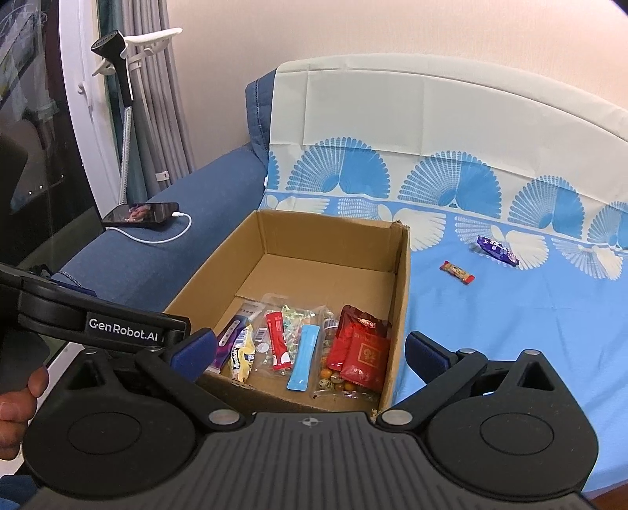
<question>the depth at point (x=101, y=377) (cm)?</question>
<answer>6.6 centimetres</answer>
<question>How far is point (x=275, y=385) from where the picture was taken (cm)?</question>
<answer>35.2 centimetres</answer>
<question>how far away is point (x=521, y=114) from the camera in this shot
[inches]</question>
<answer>20.8 inches</answer>
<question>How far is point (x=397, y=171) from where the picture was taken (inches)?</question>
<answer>26.9 inches</answer>
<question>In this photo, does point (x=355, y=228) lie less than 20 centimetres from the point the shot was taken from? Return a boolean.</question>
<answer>False</answer>
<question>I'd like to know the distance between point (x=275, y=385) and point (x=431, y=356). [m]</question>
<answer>0.292 metres</answer>
